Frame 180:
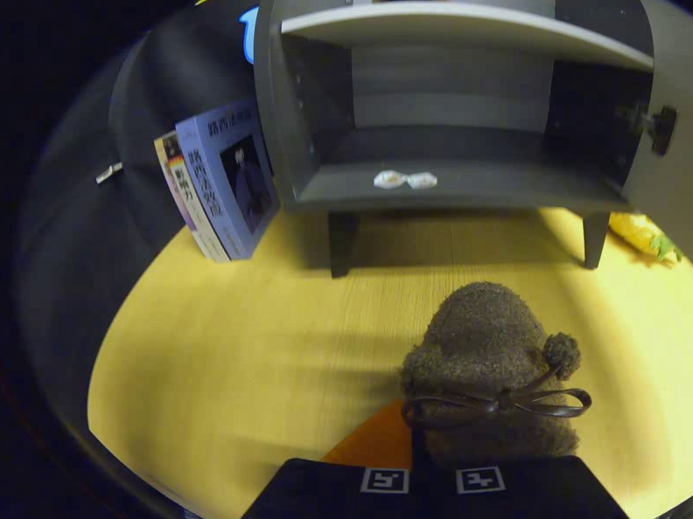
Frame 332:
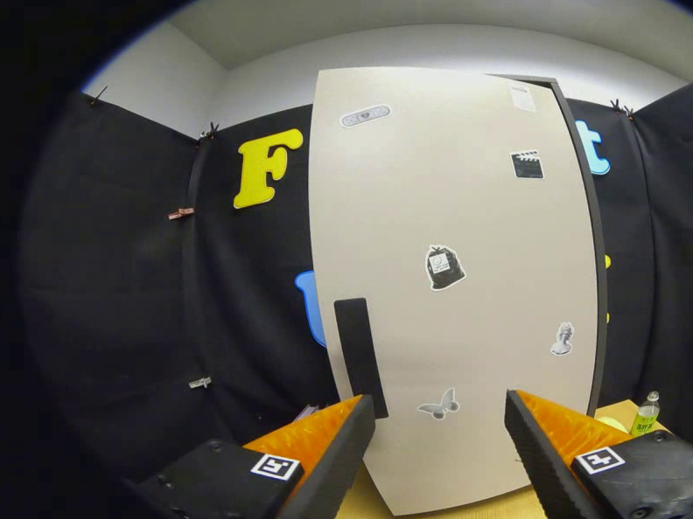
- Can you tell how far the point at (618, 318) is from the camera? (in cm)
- 60.8 centimetres
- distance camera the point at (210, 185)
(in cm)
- 90.9 centimetres
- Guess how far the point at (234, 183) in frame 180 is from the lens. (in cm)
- 37.3 centimetres
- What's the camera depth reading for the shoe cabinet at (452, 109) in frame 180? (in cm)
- 41.3 centimetres
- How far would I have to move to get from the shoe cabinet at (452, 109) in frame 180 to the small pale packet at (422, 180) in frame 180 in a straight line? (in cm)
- 30.2 centimetres
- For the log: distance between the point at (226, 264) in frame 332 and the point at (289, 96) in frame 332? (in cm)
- 70.3 centimetres
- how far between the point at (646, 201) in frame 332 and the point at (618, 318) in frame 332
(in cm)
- 51.6 centimetres
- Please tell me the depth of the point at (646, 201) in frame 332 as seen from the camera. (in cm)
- 56.6 centimetres
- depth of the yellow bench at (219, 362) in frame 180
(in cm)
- 26.4 centimetres
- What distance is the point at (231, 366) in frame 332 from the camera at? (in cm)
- 85.2 centimetres
